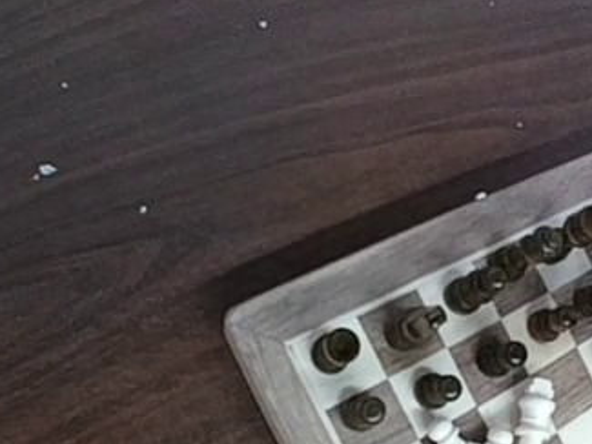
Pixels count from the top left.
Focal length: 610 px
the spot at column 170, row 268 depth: 28 centimeters
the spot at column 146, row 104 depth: 31 centimeters
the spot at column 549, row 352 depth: 27 centimeters
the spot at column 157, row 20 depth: 32 centimeters
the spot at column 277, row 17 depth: 33 centimeters
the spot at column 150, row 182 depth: 29 centimeters
